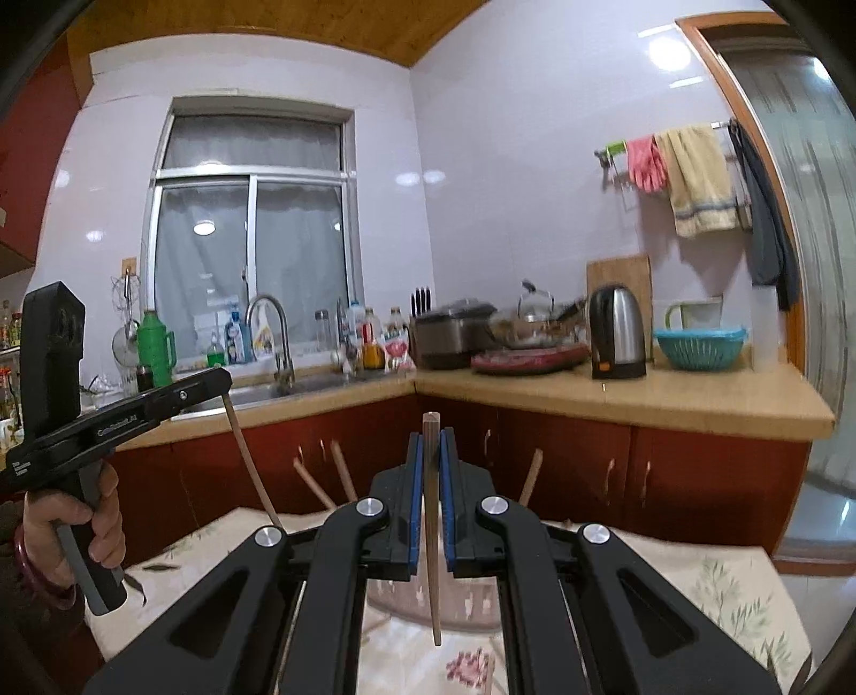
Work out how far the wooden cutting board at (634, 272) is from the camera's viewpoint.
About 92.0 centimetres.
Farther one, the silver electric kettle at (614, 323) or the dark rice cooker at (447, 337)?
My answer is the dark rice cooker.
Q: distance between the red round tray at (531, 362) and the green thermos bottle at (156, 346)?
Estimated: 120.4 centimetres.
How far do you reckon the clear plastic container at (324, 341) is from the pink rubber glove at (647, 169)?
Straight line: 152.9 centimetres.
